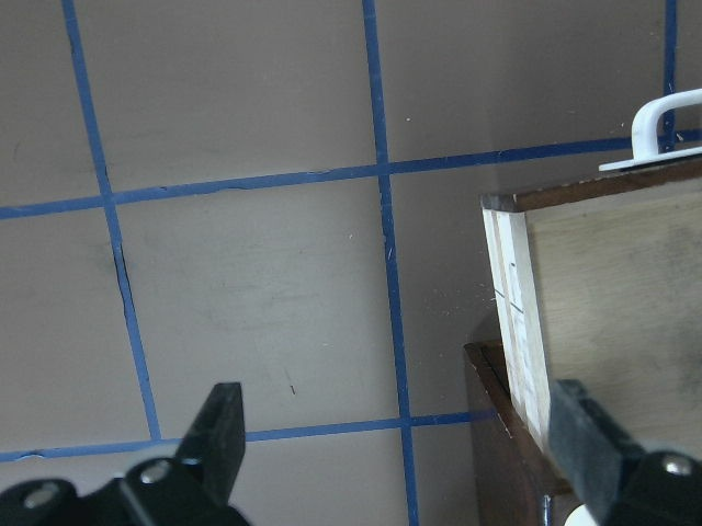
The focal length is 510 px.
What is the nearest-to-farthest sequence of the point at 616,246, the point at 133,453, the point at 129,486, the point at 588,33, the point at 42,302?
the point at 129,486 < the point at 616,246 < the point at 588,33 < the point at 42,302 < the point at 133,453

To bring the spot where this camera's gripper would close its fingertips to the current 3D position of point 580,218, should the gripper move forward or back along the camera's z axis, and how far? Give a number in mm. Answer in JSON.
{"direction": "forward", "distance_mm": 161}

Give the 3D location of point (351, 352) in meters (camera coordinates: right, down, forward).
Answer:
(-0.007, 0.081, 0.462)

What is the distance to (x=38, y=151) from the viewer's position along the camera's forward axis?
42.8cm

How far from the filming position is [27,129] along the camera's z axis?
42.4cm

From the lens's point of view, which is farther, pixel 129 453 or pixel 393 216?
pixel 129 453

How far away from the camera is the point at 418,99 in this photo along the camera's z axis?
16.45 inches

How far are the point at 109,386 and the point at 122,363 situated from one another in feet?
0.088

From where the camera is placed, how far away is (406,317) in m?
0.455

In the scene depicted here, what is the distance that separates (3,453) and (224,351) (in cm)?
24.1

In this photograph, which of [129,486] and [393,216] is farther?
[393,216]

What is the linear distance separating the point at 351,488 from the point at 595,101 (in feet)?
1.337

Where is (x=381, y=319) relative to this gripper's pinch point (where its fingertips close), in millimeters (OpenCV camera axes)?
(8, 12, 296)

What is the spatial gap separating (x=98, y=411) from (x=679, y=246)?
19.44 inches

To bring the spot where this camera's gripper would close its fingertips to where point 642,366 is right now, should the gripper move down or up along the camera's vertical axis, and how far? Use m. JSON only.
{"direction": "down", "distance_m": 0.030}

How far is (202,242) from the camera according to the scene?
443mm

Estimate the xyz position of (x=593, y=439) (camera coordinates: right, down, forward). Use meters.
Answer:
(0.052, 0.039, 0.113)

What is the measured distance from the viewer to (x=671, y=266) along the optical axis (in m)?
0.325

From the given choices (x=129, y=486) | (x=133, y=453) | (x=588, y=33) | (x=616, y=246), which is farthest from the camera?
(x=133, y=453)

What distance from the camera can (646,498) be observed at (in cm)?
8.4

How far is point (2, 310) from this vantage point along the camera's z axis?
45.6 centimetres

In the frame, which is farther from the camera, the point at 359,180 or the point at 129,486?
the point at 359,180

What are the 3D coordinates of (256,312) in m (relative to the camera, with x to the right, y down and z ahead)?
(-0.092, 0.045, 0.455)

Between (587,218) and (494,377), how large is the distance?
14.0 centimetres

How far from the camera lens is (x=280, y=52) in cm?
41.1

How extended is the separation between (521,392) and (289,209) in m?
0.235

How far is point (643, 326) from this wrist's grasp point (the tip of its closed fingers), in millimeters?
243
